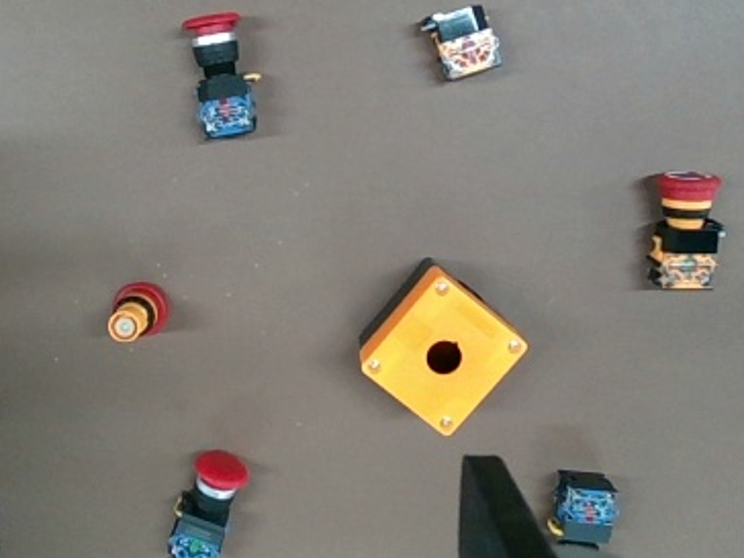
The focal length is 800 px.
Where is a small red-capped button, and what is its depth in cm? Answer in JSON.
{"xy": [221, 469], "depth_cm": 54.6}
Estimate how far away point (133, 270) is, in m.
0.55
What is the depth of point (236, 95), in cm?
50.4
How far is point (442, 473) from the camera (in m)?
0.56
